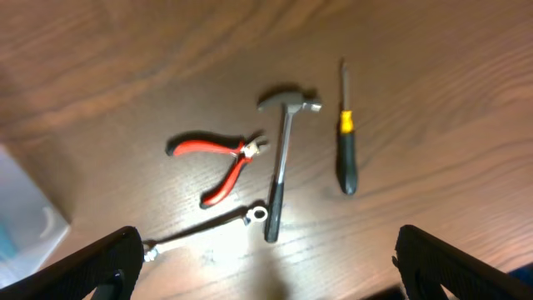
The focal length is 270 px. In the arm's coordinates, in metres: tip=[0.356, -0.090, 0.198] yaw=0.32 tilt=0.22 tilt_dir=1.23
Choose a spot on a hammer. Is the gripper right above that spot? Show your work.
Hammer: pixel (293, 100)
Where the gripper would land: (239, 132)
Offset right in the picture ≈ 0.055 m
Offset up in the picture ≈ 0.036 m
Picture right, in the arm's axes = (cos(yaw), sin(yaw)) = (cos(0.32), sin(0.32)) = (0.949, 0.315)
Picture up, in the arm's axes = (-sin(yaw), cos(yaw)) = (-0.315, 0.949)
Move = offset right × picture right + offset up × picture up = 0.055 × (0.949, 0.315) + 0.036 × (-0.315, 0.949) = (0.041, 0.051) m
New position = tip + move = (0.356, -0.090) + (0.041, 0.051) = (0.397, -0.039) m
Length of the move = √(0.041² + 0.051²) = 0.065 m
Lined up (within 0.02 m)? 0.065 ≥ 0.02, so no
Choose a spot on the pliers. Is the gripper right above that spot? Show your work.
Pliers: pixel (243, 150)
Where the gripper would land: (239, 132)
Offset right in the picture ≈ 0.004 m
Offset up in the picture ≈ -0.018 m
Picture right, in the arm's axes = (cos(yaw), sin(yaw)) = (cos(0.32), sin(0.32)) = (0.949, 0.315)
Picture up, in the arm's axes = (-sin(yaw), cos(yaw)) = (-0.315, 0.949)
Move = offset right × picture right + offset up × picture up = 0.004 × (0.949, 0.315) + (-0.018) × (-0.315, 0.949) = (0.009, -0.016) m
New position = tip + move = (0.356, -0.090) + (0.009, -0.016) = (0.365, -0.106) m
Length of the move = √(0.009² + (-0.016)²) = 0.018 m
Lined up (within 0.02 m)? 0.018 < 0.02, so yes
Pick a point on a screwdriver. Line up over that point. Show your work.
Screwdriver: pixel (346, 169)
Where the gripper would land: (239, 132)
Offset right in the picture ≈ 0.120 m
Offset up in the picture ≈ -0.043 m
Picture right, in the arm's axes = (cos(yaw), sin(yaw)) = (cos(0.32), sin(0.32)) = (0.949, 0.315)
Picture up, in the arm's axes = (-sin(yaw), cos(yaw)) = (-0.315, 0.949)
Move = offset right × picture right + offset up × picture up = 0.120 × (0.949, 0.315) + (-0.043) × (-0.315, 0.949) = (0.127, -0.003) m
New position = tip + move = (0.356, -0.090) + (0.127, -0.003) = (0.483, -0.093) m
Length of the move = √(0.127² + (-0.003)²) = 0.127 m
Lined up already (within 0.02 m)? 0.127 ≥ 0.02, so no
